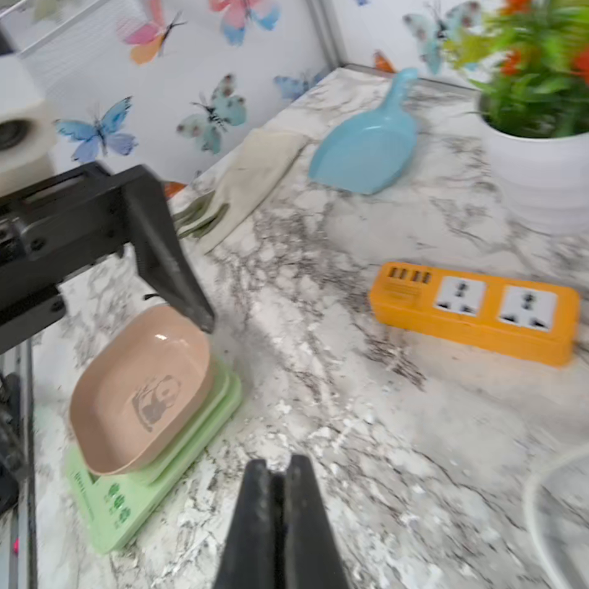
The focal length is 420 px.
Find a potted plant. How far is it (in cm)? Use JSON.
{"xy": [575, 100], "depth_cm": 30.4}
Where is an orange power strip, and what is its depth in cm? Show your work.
Location: (508, 317)
Opposite edges: (466, 343), (481, 275)
Apparent size = √((481 - 466)² + (343 - 275)²) = 70 px
Physical size ≈ 5.4 cm
Depth = focal length · physical size / apparent size = 420 · 5.4 / 70 = 32.4 cm
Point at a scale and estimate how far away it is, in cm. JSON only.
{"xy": [117, 500], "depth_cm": 37.6}
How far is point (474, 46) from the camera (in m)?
0.347
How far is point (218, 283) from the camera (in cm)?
54.0
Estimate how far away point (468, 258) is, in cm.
40.6
